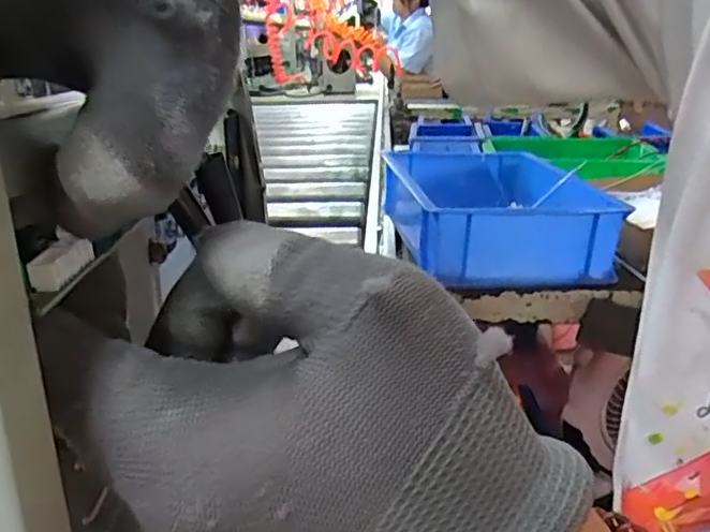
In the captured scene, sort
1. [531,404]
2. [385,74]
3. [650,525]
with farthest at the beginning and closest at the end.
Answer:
[385,74] → [531,404] → [650,525]

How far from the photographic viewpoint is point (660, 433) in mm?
262

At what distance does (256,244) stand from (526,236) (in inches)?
18.96

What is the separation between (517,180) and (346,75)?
6.832 ft

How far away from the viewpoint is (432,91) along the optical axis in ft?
7.805

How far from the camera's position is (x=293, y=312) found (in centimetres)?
14.0

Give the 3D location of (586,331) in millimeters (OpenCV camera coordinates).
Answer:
(232, 66, 629)

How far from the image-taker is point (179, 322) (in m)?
0.172

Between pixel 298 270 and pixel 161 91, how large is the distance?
0.047 meters

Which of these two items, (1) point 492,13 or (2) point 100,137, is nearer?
(2) point 100,137

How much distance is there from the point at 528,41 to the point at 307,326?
24.5 centimetres

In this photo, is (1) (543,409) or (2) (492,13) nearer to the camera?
(2) (492,13)

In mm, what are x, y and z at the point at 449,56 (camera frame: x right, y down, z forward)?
(51, -113, 338)

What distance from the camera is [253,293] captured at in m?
0.146

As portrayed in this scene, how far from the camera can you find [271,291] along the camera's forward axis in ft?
0.469

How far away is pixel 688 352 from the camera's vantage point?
0.252m

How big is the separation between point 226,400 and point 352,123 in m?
2.170

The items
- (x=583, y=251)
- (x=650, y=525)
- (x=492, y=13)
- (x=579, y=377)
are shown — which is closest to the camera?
(x=650, y=525)

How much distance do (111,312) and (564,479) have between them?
0.401 ft

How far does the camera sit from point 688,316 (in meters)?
0.251

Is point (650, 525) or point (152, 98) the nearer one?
point (152, 98)

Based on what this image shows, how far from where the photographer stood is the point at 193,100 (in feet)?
0.434

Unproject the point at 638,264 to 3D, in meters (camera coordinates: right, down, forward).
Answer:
(0.299, -0.002, 0.660)
